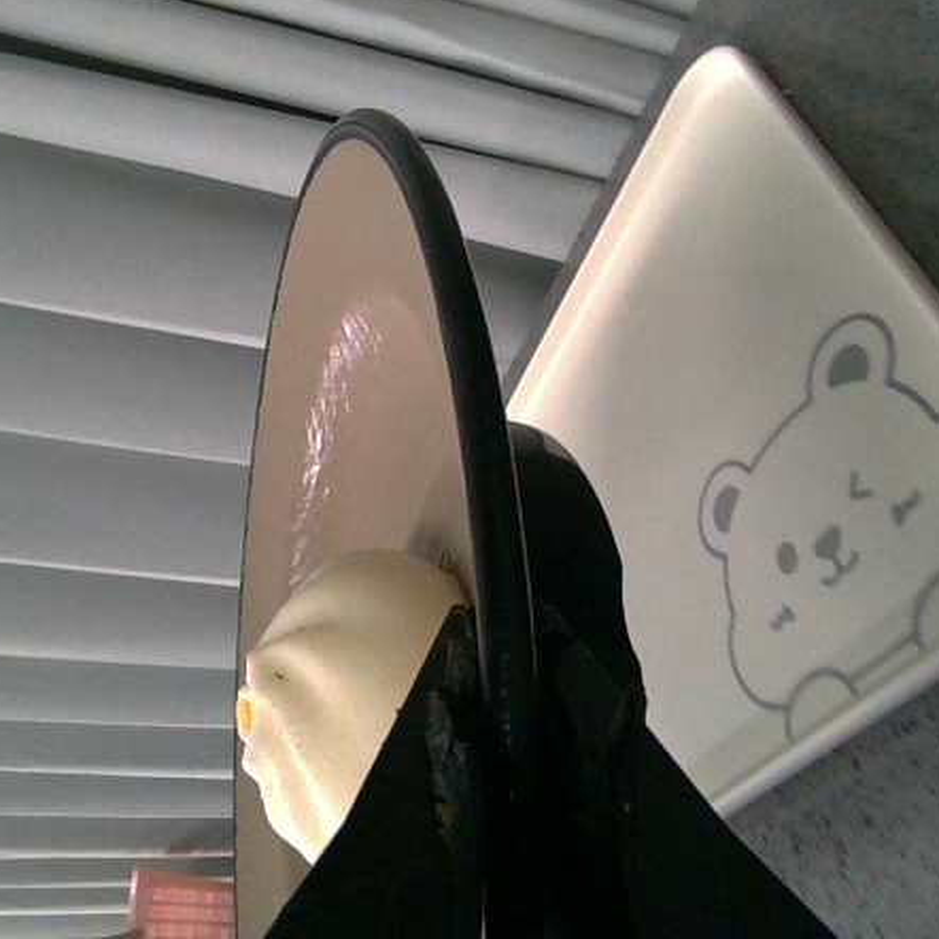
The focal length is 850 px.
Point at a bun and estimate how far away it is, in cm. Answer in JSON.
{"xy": [345, 697], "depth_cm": 13.3}
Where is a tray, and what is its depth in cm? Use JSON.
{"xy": [793, 470], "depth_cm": 26.2}
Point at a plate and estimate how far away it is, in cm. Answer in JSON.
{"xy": [368, 387], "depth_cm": 20.3}
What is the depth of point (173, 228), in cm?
47.3
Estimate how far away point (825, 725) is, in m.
0.23
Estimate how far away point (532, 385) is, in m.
0.49
